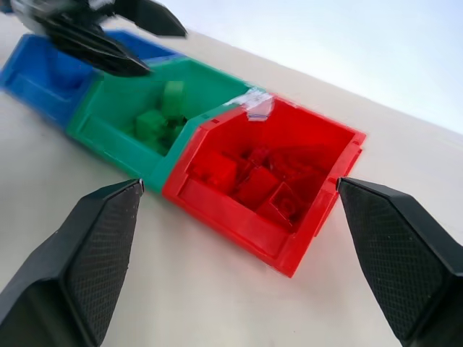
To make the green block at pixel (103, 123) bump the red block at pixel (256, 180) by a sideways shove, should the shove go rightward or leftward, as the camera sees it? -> Rightward.
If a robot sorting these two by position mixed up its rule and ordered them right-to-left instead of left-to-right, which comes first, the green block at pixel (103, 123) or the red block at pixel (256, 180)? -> The red block.
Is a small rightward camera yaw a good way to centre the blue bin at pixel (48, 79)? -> No.
